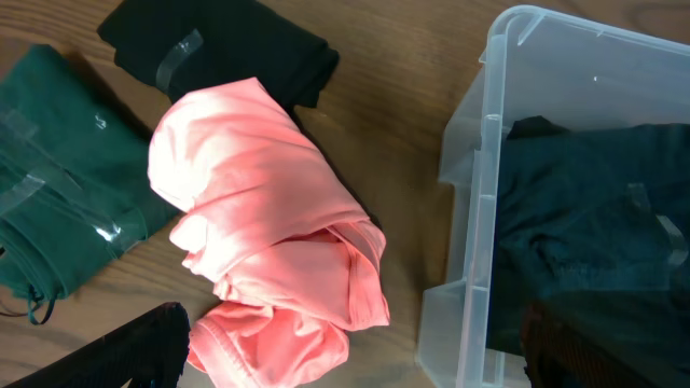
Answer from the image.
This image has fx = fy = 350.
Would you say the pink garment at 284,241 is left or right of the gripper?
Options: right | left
left
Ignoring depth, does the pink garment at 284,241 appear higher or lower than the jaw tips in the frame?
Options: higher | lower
higher
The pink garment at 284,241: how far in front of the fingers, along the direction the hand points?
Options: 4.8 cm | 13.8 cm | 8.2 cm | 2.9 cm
13.8 cm
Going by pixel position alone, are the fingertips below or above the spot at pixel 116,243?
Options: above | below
below
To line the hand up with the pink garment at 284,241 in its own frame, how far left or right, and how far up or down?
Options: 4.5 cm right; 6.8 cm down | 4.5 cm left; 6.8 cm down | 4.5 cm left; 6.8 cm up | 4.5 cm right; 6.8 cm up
4.5 cm left; 6.8 cm down
